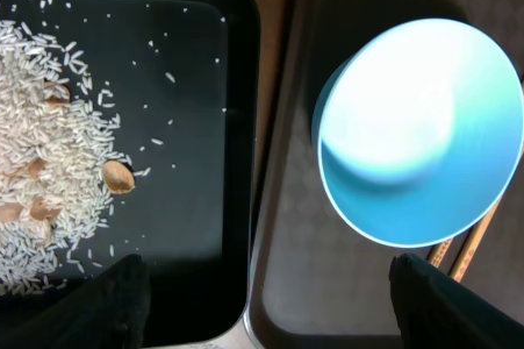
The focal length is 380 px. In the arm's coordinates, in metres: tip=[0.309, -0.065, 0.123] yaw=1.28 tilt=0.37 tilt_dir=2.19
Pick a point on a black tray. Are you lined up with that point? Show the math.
Black tray: at (180, 220)
Where the gripper would land: (214, 161)
Gap right in the image ≈ -0.021 m
Gap up in the image ≈ -0.035 m
Image right, in the arm's axes = (cos(yaw), sin(yaw)) = (cos(1.28), sin(1.28)) = (0.287, 0.958)
Image up, in the arm's axes = (-sin(yaw), cos(yaw)) = (-0.958, 0.287)
Move = gap right * image right + gap up * image up = -0.021 * (0.287, 0.958) + (-0.035) * (-0.958, 0.287) = (0.028, -0.030) m
Goal = tip + move = (0.309, -0.065) + (0.028, -0.030) = (0.337, -0.095) m
Length of the move = sqrt(0.028^2 + (-0.030)^2) = 0.041 m
Lined up (within 0.02 m)? 0.041 >= 0.02, so no
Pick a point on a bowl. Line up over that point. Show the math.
Bowl: at (418, 121)
Where the gripper would land: (214, 161)
Gap right in the image ≈ 0.128 m
Gap up in the image ≈ 0.023 m
Image right, in the arm's axes = (cos(yaw), sin(yaw)) = (cos(1.28), sin(1.28)) = (0.287, 0.958)
Image up, in the arm's axes = (-sin(yaw), cos(yaw)) = (-0.958, 0.287)
Move = gap right * image right + gap up * image up = 0.128 * (0.287, 0.958) + 0.023 * (-0.958, 0.287) = (0.015, 0.129) m
Goal = tip + move = (0.309, -0.065) + (0.015, 0.129) = (0.324, 0.064) m
Length of the move = sqrt(0.015^2 + 0.129^2) = 0.130 m
Lined up before the move (within 0.02 m)? 0.130 >= 0.02, so no
